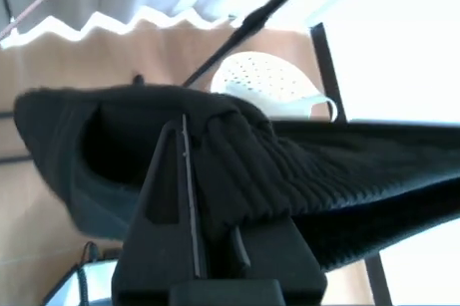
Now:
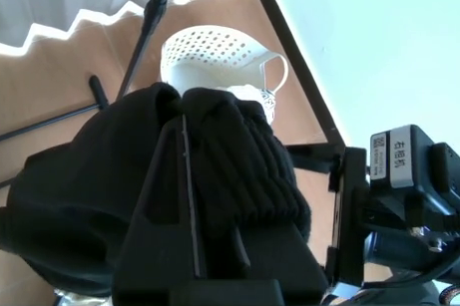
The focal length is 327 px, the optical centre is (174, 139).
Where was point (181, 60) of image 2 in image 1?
[227, 81]
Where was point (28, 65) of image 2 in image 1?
[80, 50]
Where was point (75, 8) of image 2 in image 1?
[139, 3]
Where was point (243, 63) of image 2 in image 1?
[289, 99]
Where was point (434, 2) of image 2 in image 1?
out of view
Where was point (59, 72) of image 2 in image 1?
[108, 63]
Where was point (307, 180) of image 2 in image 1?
hidden
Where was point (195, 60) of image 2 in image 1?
[240, 85]
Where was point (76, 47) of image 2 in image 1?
[129, 44]
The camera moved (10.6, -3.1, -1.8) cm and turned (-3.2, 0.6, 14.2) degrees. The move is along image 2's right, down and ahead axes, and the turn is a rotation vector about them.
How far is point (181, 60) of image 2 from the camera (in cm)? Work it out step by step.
Same point in image 1: (227, 81)
Lens distortion: small
With the camera's turn undone = (227, 81) rotated by (3.2, -0.6, -14.2) degrees = (206, 51)
Parallax in x = 206 − 181 = 25 px
Pixels from centre = 206 − 174 = 32 px
Depth = (focal length × move right − pixels from centre × move ahead) / parallax = (327 × 10.6 − 32 × (-1.8)) / 25 = (3466.2 − (-57.6)) / 25 = 3523.8 / 25 = 141.0 cm
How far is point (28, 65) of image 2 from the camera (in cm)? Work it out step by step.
Same point in image 1: (80, 50)
Lens distortion: small
With the camera's turn undone = (80, 50) rotated by (3.2, -0.6, -14.2) degrees = (53, 57)
Parallax in x = 53 − 28 = 25 px
Pixels from centre = 53 − 174 = -121 px
Depth = (focal length × move right − pixels from centre × move ahead) / parallax = (327 × 10.6 − (-121) × (-1.8)) / 25 = (3466.2 − 217.8) / 25 = 3248.4 / 25 = 129.9 cm
